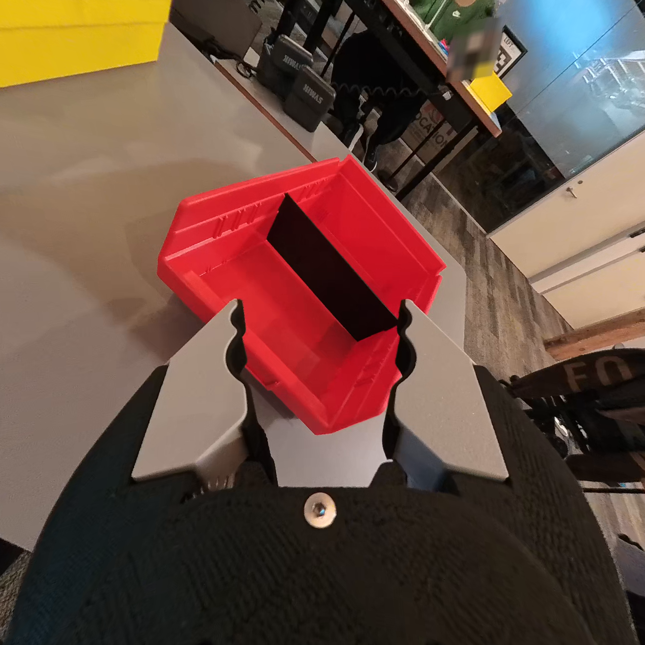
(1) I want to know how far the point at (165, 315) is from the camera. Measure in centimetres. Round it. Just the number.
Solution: 25
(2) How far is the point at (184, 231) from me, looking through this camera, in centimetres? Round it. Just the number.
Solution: 21
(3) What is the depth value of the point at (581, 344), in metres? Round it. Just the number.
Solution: 2.80
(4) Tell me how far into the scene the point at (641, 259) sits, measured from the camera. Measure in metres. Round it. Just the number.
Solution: 3.25
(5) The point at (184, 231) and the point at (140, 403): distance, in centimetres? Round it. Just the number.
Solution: 17
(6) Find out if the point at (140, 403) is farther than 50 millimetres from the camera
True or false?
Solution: True
